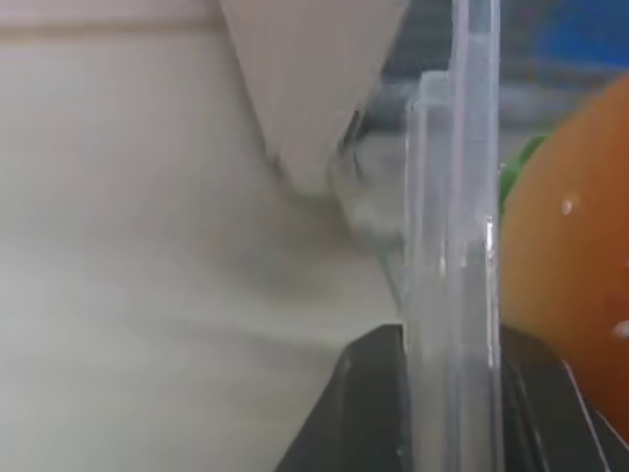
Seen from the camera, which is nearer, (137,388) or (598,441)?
(598,441)

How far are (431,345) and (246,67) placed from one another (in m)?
0.176

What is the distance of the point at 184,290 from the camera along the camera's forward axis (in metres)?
0.190

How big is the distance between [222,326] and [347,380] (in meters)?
0.116

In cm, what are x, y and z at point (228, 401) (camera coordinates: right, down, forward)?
(-2.3, 4.4, 17.2)

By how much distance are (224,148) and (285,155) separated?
0.067ft

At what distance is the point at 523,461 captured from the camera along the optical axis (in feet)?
0.205

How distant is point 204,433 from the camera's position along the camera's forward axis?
0.166 m

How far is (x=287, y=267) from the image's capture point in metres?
0.198

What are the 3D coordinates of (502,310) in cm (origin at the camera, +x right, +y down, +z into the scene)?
(2.5, 1.0, 8.5)

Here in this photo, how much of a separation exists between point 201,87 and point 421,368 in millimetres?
177

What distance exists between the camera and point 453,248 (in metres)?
0.084

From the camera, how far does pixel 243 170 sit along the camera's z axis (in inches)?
8.48

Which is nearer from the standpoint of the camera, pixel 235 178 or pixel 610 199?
pixel 610 199

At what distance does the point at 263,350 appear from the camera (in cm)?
18.2

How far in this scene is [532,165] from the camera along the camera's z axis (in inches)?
3.70

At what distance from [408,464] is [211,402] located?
0.390 ft

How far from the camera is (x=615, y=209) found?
0.248 ft

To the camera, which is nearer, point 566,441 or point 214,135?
point 566,441

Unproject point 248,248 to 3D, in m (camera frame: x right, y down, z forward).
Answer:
(-0.020, 0.004, 0.200)

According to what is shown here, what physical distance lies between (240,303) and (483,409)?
124 mm
